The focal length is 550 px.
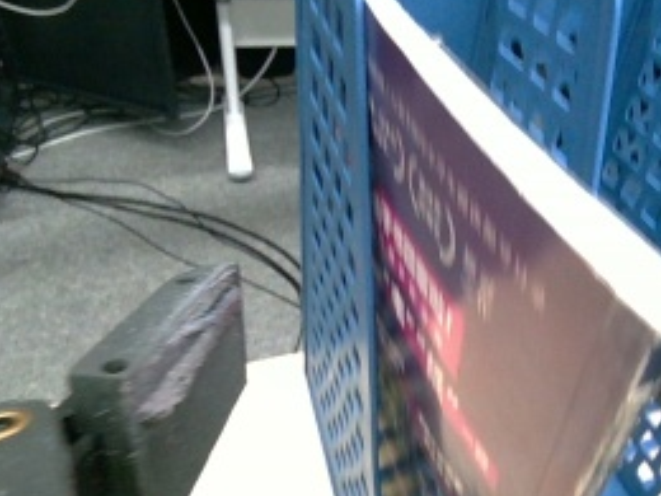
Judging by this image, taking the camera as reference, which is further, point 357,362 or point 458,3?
point 458,3

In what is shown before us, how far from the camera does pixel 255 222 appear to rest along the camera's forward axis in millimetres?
1507

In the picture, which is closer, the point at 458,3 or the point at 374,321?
the point at 374,321

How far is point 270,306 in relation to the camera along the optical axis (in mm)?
1273

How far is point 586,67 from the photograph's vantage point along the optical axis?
0.18 meters

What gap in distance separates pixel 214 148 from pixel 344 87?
1.66 meters

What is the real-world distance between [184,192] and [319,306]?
139.8cm

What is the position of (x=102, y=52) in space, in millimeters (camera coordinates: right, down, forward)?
(-611, -532, 1606)

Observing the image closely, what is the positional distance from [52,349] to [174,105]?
781 mm

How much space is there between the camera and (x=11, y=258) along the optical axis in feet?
4.54

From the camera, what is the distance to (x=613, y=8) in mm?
164

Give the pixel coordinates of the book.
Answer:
(497, 344)

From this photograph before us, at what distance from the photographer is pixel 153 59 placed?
5.113 feet

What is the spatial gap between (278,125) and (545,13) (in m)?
1.77

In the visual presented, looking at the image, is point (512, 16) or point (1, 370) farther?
point (1, 370)

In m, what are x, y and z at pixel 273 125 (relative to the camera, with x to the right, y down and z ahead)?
(-0.186, -0.411, 1.921)

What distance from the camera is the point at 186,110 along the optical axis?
1.97m

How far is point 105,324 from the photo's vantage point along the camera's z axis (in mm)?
1231
